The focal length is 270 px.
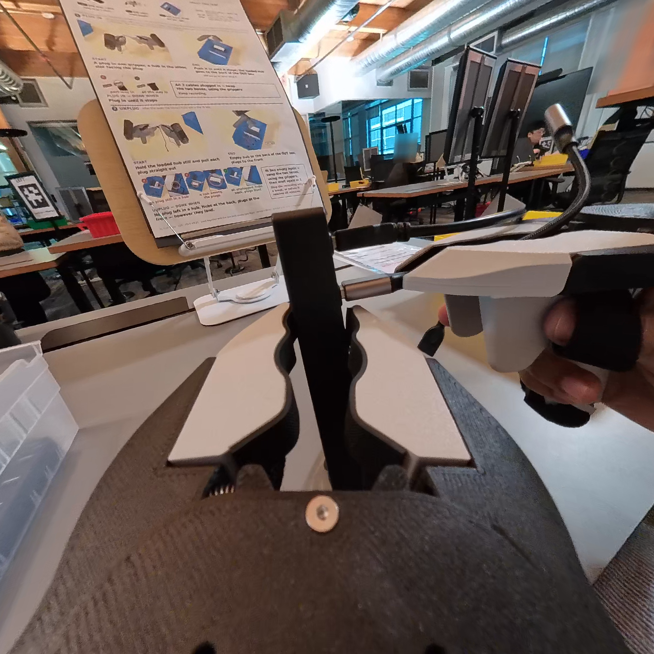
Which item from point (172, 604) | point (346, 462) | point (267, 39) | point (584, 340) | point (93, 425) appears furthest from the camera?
point (267, 39)

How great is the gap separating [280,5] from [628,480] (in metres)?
6.71

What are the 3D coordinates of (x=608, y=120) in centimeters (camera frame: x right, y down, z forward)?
(315.2, -230.6, 306.8)

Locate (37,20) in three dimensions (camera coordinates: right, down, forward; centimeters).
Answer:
(-396.8, -420.6, 376.3)

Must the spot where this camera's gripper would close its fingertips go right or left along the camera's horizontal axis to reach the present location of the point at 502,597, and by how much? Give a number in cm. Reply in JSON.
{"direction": "right", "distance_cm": 2.8}

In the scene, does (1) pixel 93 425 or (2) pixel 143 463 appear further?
(1) pixel 93 425

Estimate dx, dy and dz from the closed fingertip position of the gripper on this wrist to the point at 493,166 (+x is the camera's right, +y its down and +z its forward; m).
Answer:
(2.299, -2.208, 3.651)

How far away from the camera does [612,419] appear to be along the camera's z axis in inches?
9.20

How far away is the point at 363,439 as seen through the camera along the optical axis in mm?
72

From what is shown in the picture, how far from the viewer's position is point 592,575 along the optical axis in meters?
0.15

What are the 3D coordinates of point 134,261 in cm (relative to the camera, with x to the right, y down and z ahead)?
(-133.2, -45.6, 189.7)

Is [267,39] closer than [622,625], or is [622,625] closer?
[622,625]

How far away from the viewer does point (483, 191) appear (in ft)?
8.75

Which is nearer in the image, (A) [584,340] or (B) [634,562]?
(A) [584,340]

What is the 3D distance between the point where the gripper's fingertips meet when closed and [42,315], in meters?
2.42

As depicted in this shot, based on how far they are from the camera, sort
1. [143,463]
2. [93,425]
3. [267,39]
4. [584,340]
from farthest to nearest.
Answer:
[267,39], [93,425], [584,340], [143,463]

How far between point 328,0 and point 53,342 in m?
4.65

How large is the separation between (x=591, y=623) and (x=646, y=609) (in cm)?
18.1

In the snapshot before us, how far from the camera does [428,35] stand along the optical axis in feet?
15.60

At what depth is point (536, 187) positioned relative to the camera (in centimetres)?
320.1

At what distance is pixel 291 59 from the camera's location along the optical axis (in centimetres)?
442.3

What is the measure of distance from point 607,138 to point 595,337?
366.1 centimetres

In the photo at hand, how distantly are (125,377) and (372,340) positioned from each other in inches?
15.72

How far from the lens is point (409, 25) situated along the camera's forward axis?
4706mm

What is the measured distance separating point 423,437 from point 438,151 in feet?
13.07

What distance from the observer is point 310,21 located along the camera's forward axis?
352.5 cm

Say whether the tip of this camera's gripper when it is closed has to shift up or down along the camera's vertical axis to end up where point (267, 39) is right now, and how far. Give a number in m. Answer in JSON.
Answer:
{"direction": "up", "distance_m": 4.377}
